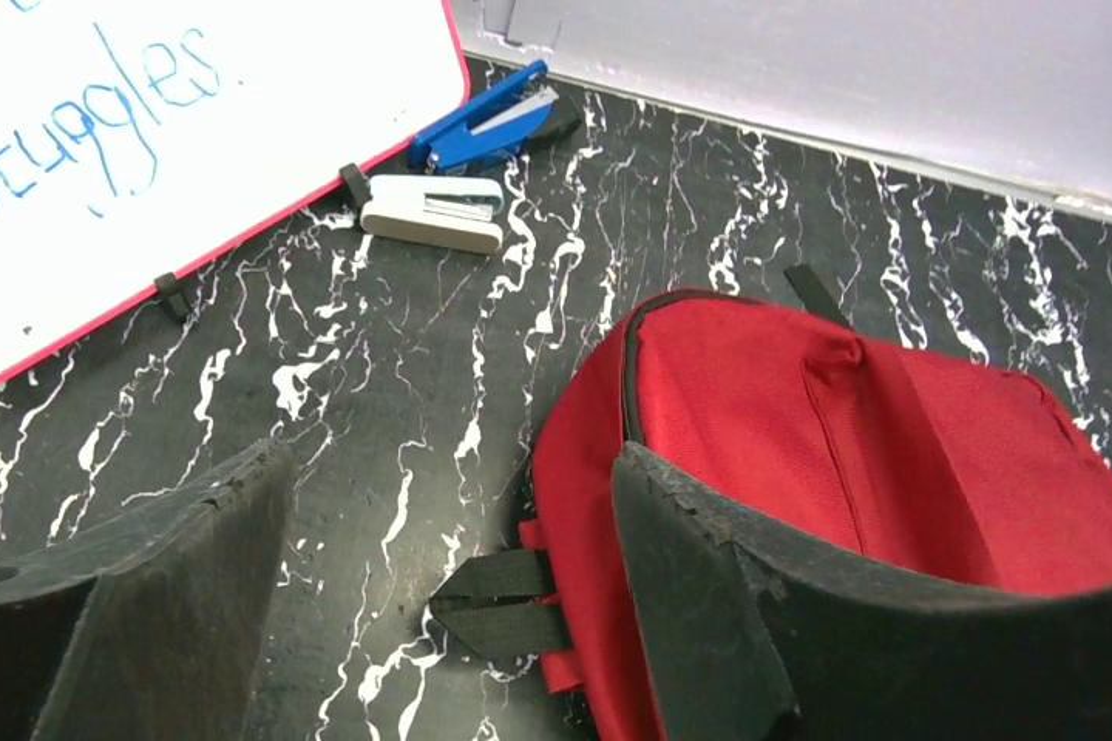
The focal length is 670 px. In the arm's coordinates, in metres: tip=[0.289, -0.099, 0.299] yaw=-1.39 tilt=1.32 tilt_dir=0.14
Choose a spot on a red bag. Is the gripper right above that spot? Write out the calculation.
Red bag: at (907, 451)
Spot straight below the gripper: (382, 601)
Error right in the picture ~ 0.295 m
Error up in the picture ~ 0.076 m
Picture right, in the arm's axes = (cos(yaw), sin(yaw)) = (cos(-1.39), sin(-1.39)) = (0.180, -0.984)
Picture up, in the arm's axes = (-sin(yaw), cos(yaw)) = (0.984, 0.180)
Move = error right * picture right + error up * picture up = 0.295 * (0.180, -0.984) + 0.076 * (0.984, 0.180) = (0.128, -0.277) m
Goal = tip + move = (0.289, -0.099) + (0.128, -0.277) = (0.417, -0.376) m
Distance to move = sqrt(0.128**2 + (-0.277)**2) = 0.305 m
Lined up (within 0.02 m)? 0.305 >= 0.02, so no
